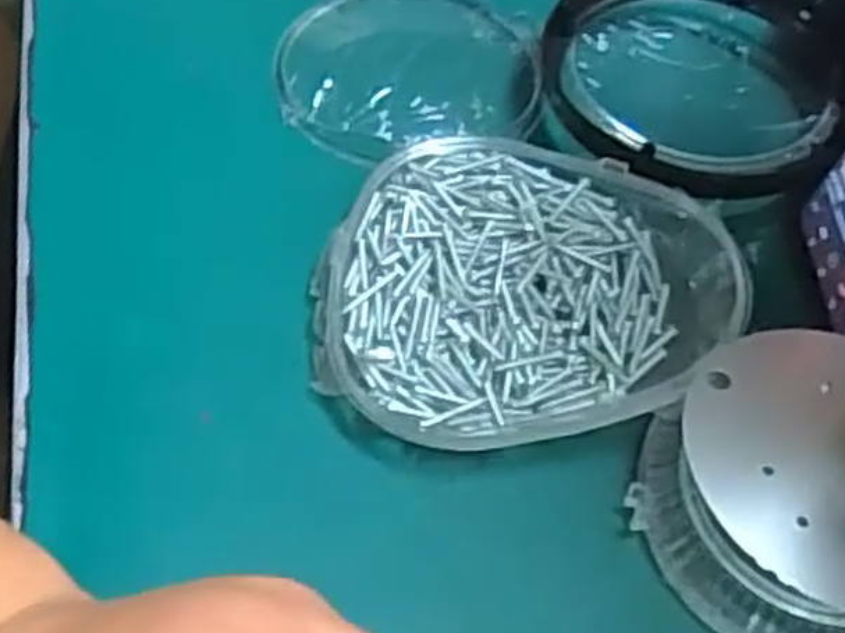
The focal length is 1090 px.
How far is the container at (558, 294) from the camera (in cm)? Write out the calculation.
Opposite edges: (313, 305), (752, 305)
Real size ≈ 16.2 cm
Size in pixels = 752 − 313 = 439 px
Distance = focal length × real size ÷ size in pixels = 1090 × 16.2 ÷ 439 = 40.2 cm
